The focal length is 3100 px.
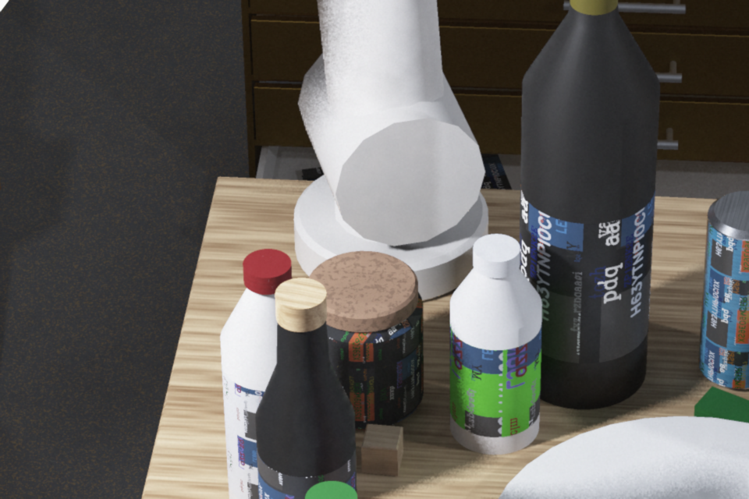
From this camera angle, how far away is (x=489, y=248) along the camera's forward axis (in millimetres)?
1983

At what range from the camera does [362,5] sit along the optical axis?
205.9cm

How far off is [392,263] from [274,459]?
0.785 ft

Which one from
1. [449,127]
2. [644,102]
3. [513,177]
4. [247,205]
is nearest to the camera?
[644,102]

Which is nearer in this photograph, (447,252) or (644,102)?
(644,102)

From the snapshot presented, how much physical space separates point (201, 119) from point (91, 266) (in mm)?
333

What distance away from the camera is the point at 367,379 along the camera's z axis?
2.036 meters

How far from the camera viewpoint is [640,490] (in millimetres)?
2011

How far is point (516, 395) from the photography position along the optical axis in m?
2.021

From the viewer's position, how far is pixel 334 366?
6.679 feet

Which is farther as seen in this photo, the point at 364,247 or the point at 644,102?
the point at 364,247

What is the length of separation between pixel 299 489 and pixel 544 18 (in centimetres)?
182.6

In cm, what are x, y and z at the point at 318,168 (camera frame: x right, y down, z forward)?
(-7.0, -10.2, 386.9)

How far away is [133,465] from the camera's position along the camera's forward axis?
3.453 m

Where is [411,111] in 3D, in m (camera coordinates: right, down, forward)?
(0.025, -0.094, 2.107)

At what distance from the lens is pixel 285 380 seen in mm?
1835

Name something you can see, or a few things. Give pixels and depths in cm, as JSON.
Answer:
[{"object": "bottle", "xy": [590, 205], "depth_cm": 198.3}]

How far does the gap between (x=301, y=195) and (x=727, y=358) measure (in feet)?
1.135
